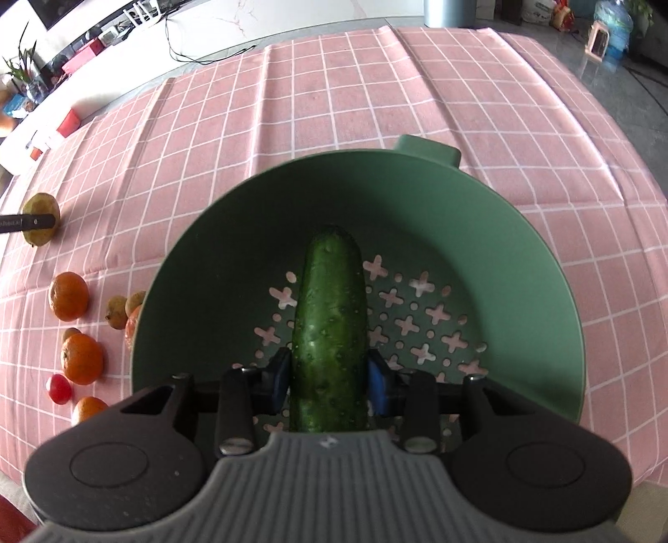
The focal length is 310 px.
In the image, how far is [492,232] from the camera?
0.131m

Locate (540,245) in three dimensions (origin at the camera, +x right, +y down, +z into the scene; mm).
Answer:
(87, -15, 108)

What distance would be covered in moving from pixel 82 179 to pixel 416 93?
0.437m

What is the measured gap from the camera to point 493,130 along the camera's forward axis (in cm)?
23.5

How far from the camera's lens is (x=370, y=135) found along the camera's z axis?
248mm

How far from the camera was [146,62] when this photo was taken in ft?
3.608

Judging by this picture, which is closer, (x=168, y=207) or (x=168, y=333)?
(x=168, y=333)

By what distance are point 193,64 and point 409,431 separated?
1.729 meters

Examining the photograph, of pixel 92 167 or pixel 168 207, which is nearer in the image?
pixel 168 207

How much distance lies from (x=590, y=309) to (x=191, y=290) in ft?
0.846

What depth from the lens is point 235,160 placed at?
0.859 ft

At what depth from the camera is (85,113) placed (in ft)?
4.023

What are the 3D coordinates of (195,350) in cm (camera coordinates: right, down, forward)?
(-7.0, 3.6, 15.0)

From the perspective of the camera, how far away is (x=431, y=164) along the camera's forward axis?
13.1cm

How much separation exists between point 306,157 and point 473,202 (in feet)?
0.267

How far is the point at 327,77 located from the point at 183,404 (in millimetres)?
343

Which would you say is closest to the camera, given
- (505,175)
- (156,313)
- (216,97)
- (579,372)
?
(579,372)

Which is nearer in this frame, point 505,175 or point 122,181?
point 505,175

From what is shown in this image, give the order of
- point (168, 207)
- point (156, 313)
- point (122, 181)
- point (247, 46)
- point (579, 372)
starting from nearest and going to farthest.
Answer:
point (579, 372) < point (156, 313) < point (168, 207) < point (122, 181) < point (247, 46)

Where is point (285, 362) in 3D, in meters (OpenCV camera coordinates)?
(-0.017, 0.032, 0.119)

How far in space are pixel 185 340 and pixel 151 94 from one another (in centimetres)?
43.9

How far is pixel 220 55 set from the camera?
1.157 metres

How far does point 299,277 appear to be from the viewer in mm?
197
